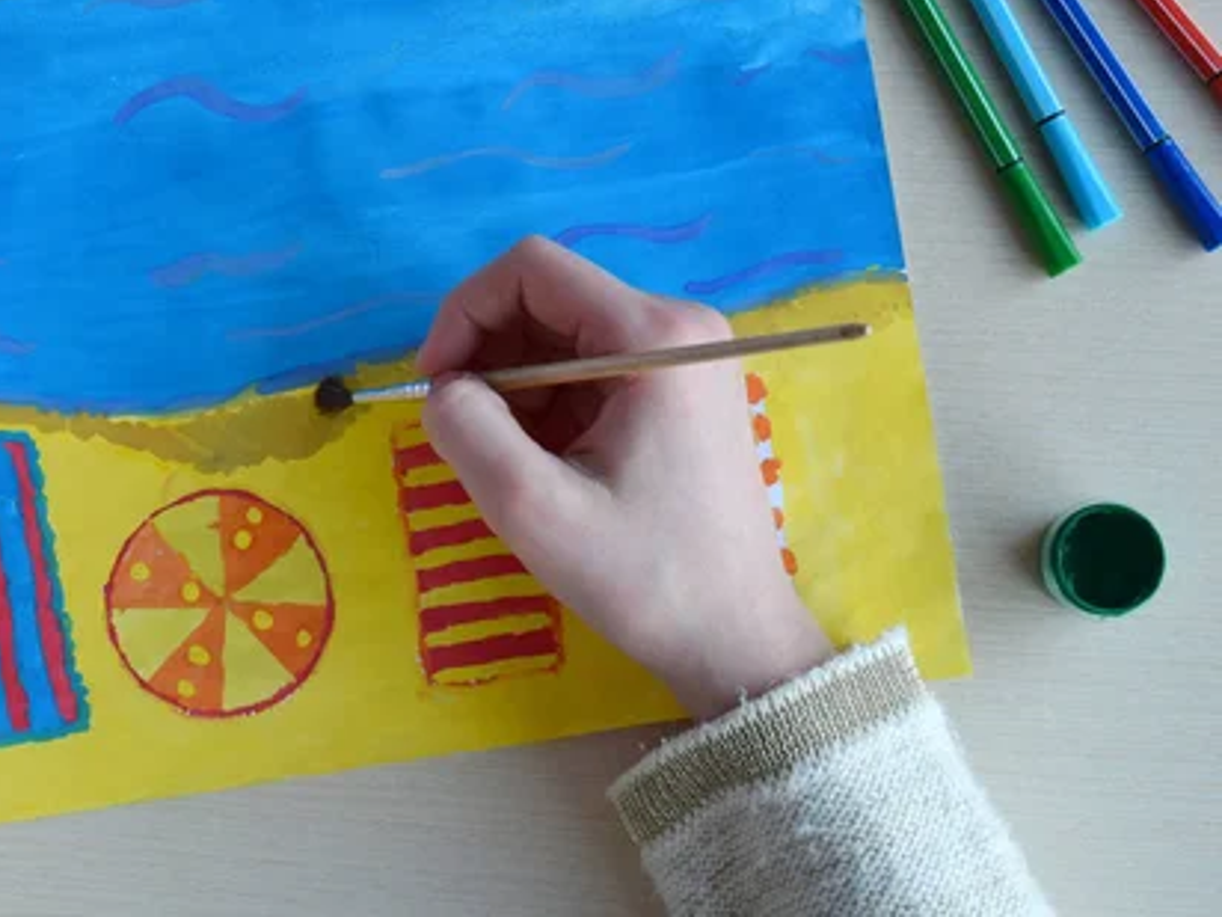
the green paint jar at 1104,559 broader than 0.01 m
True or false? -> True.
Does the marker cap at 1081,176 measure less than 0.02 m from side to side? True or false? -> True.
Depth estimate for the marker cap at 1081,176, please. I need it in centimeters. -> 63.1 cm.
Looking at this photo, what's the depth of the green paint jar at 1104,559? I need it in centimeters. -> 62.3 cm.
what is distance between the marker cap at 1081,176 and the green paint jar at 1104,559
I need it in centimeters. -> 10.1 cm.
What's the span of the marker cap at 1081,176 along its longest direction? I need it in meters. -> 0.031 m.
